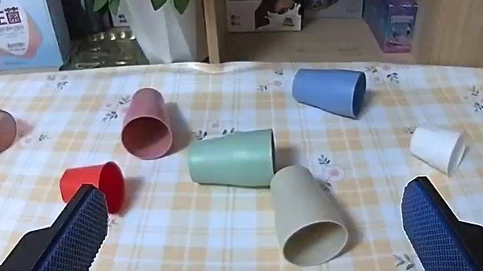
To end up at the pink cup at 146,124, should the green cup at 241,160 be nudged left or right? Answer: Left
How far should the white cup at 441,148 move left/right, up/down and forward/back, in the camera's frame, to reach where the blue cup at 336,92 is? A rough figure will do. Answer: Left 123mm, up 72mm, forward 111mm
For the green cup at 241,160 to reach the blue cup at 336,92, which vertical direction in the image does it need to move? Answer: Up
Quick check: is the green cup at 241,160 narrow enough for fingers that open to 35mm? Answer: No
